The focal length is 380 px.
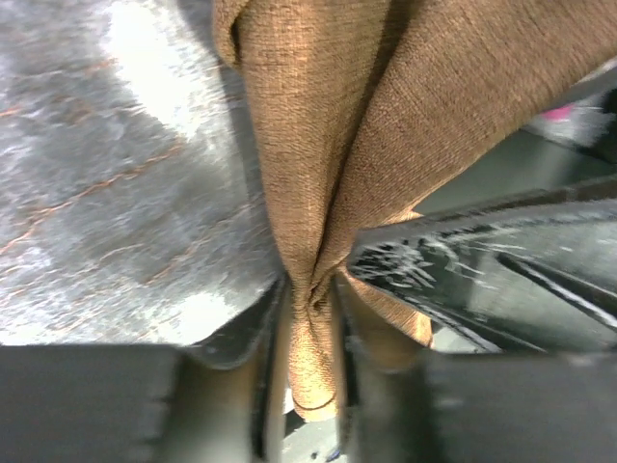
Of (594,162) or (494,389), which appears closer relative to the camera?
(494,389)

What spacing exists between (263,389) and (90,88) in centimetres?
7.5

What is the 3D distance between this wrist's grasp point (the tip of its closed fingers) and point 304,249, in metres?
0.025

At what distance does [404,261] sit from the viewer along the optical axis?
3.62 inches

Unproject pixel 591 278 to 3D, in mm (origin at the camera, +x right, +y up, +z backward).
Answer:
(58, -9, -78)

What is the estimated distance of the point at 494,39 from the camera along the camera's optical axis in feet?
0.311

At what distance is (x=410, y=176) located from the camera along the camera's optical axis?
0.112 meters

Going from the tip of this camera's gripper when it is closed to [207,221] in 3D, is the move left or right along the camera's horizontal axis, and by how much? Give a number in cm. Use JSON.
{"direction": "left", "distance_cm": 3.2}

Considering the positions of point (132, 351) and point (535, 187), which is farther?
point (535, 187)

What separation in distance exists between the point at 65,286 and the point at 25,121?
1.75 inches

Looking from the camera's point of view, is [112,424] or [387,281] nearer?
[112,424]

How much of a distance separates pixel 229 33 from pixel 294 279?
0.266 ft

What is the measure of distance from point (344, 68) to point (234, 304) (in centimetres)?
9.1

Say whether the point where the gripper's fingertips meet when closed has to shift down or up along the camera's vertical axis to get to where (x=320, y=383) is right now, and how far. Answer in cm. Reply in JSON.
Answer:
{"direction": "down", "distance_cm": 5.1}

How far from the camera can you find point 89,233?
98mm

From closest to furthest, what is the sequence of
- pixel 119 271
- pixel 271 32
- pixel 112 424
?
pixel 112 424 < pixel 271 32 < pixel 119 271

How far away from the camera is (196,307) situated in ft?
0.434

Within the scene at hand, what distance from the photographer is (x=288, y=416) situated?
21.4cm

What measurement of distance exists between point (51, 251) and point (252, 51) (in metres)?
0.071

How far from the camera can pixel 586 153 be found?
0.379 feet

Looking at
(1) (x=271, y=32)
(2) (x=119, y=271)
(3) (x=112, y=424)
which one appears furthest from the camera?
(2) (x=119, y=271)

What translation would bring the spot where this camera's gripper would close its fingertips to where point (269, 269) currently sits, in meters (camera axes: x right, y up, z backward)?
(-0.016, 0.005, 0.003)

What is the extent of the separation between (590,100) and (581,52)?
0.022 meters

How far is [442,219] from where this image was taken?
0.086m

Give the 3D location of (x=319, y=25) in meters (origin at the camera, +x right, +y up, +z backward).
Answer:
(0.001, 0.051, -0.092)

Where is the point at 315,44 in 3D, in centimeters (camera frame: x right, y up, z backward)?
(0.0, 4.7, -9.3)

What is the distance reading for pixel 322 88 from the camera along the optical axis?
0.329ft
